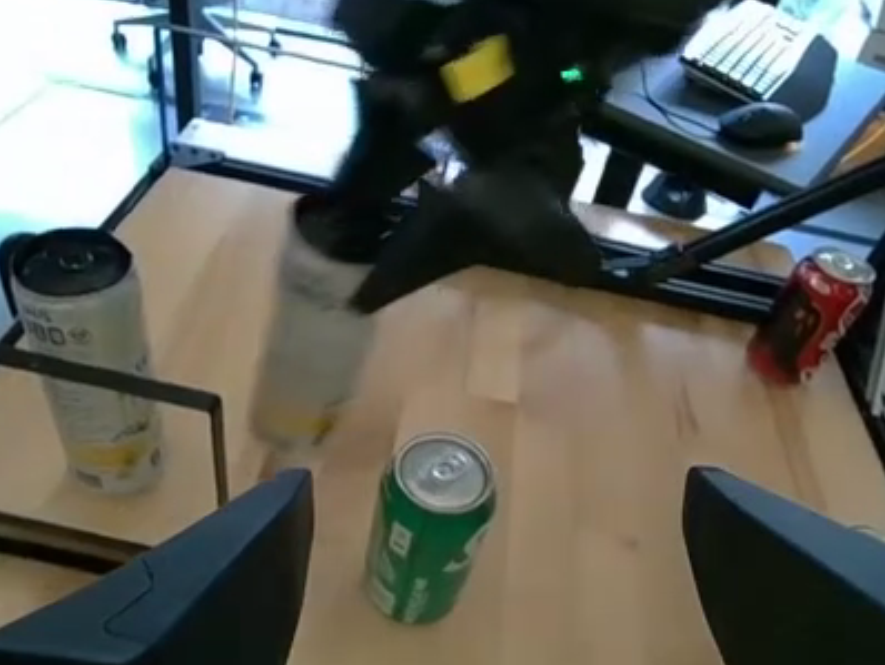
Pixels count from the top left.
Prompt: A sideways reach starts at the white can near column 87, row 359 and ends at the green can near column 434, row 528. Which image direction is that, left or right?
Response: Right

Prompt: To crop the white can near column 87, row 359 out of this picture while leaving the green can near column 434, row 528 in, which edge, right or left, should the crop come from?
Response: Left

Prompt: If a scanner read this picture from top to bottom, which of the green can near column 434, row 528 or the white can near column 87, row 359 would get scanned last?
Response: The green can

